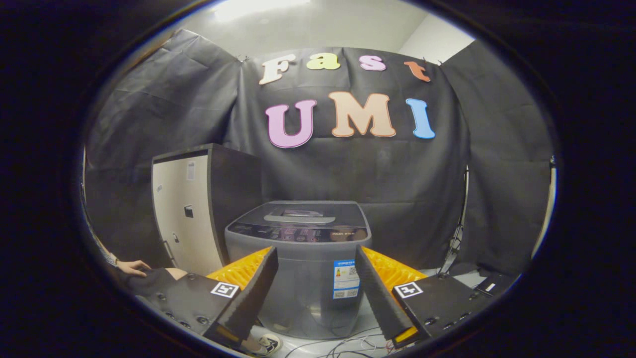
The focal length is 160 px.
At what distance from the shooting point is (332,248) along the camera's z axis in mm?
304

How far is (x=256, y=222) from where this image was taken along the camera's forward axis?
16.42 inches

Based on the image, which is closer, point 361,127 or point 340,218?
point 340,218

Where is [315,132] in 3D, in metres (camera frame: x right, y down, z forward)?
(-0.029, -0.303, 0.773)

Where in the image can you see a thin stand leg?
(454, 248)

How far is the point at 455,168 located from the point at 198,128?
1.46 metres

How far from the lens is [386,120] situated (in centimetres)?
71.9

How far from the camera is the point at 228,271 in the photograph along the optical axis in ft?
0.28

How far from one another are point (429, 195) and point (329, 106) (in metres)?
0.74

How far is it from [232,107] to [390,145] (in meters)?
0.97

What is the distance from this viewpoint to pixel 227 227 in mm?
373

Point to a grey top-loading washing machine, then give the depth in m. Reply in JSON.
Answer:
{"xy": [302, 258], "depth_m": 0.303}

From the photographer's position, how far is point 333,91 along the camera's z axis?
740mm

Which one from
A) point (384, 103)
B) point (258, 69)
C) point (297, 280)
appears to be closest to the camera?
point (297, 280)

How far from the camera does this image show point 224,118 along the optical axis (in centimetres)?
77.9

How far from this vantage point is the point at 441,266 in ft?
2.51

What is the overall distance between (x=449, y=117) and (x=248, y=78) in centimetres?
133.3

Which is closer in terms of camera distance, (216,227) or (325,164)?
(216,227)

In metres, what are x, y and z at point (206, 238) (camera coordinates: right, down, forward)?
(-0.315, 0.168, 0.341)
